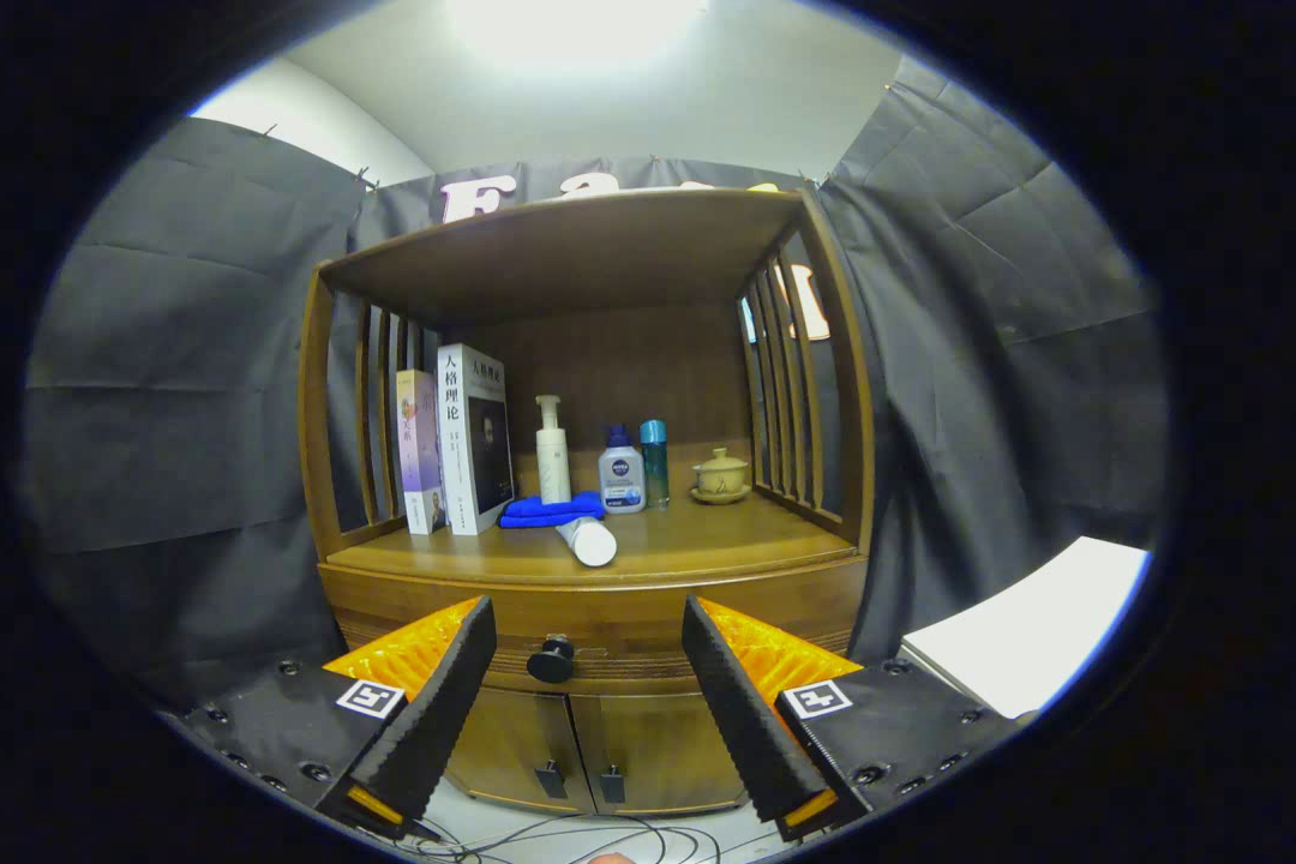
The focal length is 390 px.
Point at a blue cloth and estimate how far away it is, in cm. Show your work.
Position in the image: (528, 514)
Edges: (503, 514), (602, 505)
Size in pixels = √((602 - 503)² + (514 - 505)²) = 99 px
True size ≈ 13.1 cm
Distance = focal length · true size / size in pixels = 390 · 13.1 / 99 = 51.6 cm
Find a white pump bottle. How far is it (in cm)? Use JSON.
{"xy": [550, 436], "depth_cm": 55.7}
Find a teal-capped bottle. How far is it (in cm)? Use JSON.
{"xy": [652, 430], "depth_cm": 54.5}
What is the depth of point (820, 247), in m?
0.278
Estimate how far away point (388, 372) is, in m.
0.494
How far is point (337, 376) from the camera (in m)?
0.861
